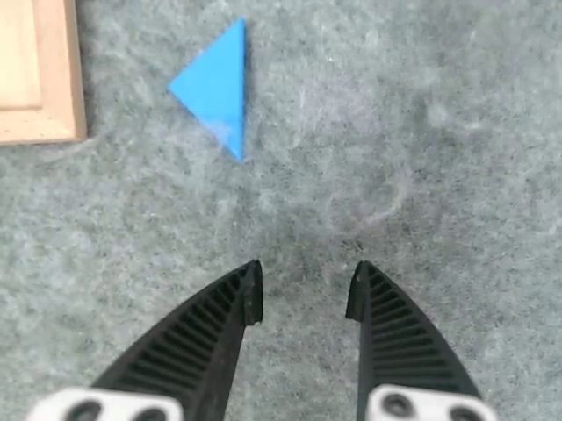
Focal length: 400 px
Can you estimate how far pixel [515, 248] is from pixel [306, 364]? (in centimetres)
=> 9.2 centimetres
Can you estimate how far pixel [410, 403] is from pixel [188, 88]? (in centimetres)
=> 11.1 centimetres
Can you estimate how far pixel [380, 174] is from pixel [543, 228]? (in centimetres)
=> 6.9 centimetres
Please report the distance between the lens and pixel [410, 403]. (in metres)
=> 0.072 metres
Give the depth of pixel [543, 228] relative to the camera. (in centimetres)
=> 15.6 centimetres
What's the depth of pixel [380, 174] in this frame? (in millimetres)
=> 148 millimetres
